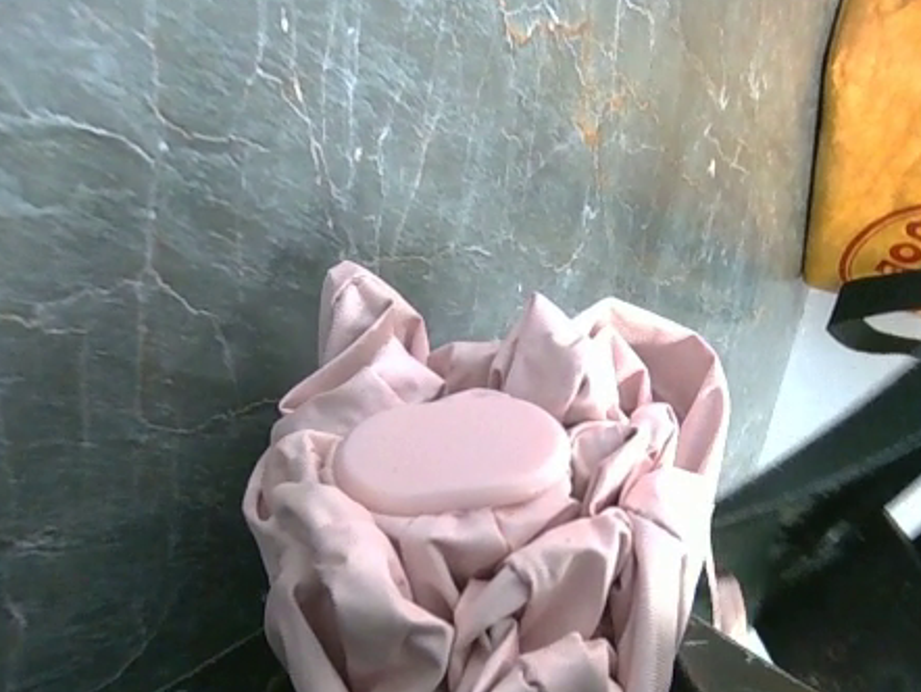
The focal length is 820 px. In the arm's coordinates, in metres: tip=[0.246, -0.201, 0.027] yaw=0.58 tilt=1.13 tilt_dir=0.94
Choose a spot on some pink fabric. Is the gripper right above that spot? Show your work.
Pink fabric: at (478, 657)
Going straight down, the gripper lands at: (380, 544)
Offset right in the picture ≈ -0.058 m, after correcting for the viewing angle (in raw pixels, the point is right of the landing spot)
Offset up in the picture ≈ 0.043 m, after correcting for the viewing angle (in raw pixels, the point is below the landing spot)
Picture right, in the arm's axes = (cos(yaw), sin(yaw)) = (cos(0.58), sin(0.58)) = (0.836, 0.548)
Picture up, in the arm's axes = (-sin(yaw), cos(yaw)) = (-0.548, 0.836)
Move = offset right × picture right + offset up × picture up = -0.058 × (0.836, 0.548) + 0.043 × (-0.548, 0.836) = (-0.072, 0.004) m
New position = tip + move = (0.246, -0.201) + (-0.072, 0.004) = (0.174, -0.197) m
Length of the move = √((-0.072)² + 0.004²) = 0.072 m
Lined up (within 0.02 m)? 0.072 ≥ 0.02, so no
